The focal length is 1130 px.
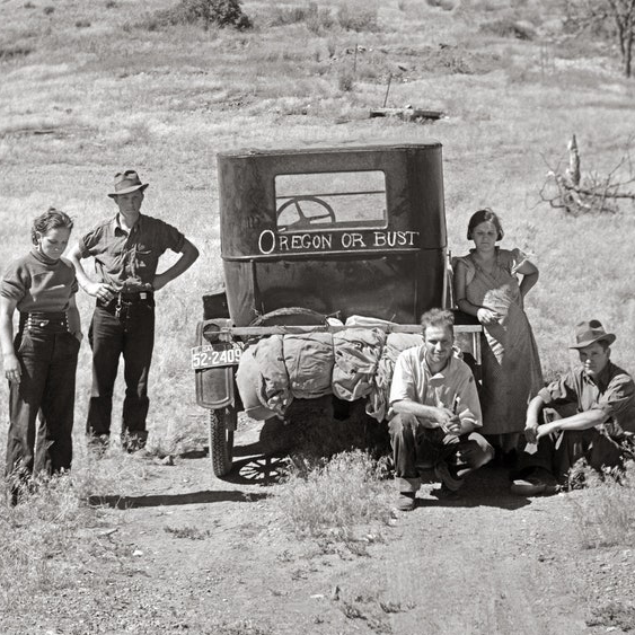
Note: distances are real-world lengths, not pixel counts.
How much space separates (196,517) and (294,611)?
1.66 metres

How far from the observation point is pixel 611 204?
18438 millimetres

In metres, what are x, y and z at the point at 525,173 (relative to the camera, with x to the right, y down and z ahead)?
(4.14, -2.88, 22.45)

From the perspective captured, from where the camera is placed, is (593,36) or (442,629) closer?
(442,629)

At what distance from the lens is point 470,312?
7547mm

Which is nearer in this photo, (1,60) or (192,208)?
(192,208)

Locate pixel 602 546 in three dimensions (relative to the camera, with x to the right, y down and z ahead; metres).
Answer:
(1.51, 1.21, 5.95)

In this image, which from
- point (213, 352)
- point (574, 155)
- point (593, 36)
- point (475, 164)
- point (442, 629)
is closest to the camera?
point (442, 629)

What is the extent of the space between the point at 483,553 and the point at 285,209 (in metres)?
2.89

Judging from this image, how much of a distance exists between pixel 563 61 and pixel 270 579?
124 ft

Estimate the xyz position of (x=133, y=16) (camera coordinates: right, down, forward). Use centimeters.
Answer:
(-680, -1113, 4171)

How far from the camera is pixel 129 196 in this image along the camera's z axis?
25.9 ft

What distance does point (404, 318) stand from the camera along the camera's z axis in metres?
7.71

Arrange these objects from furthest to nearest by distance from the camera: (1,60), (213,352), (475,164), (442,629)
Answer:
1. (1,60)
2. (475,164)
3. (213,352)
4. (442,629)

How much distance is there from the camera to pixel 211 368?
7.22m

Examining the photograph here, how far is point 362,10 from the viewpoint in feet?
145

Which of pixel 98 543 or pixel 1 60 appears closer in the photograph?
pixel 98 543

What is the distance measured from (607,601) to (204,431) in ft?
13.6

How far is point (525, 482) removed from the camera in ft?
22.9

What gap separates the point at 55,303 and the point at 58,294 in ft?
0.18

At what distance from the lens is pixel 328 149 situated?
755 cm

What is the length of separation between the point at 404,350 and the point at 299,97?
24.3 metres

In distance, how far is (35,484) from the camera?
672 cm
